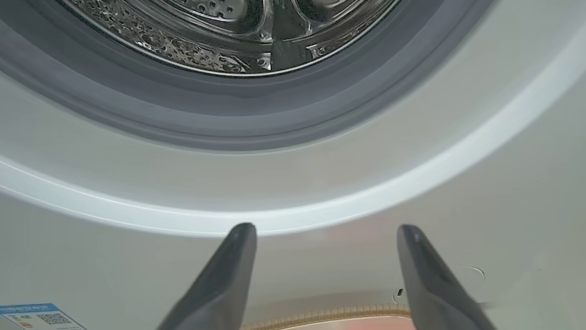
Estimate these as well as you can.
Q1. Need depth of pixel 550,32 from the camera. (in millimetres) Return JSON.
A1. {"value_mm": 195}

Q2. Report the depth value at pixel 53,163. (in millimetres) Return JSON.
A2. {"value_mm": 259}

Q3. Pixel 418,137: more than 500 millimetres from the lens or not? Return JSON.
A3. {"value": false}

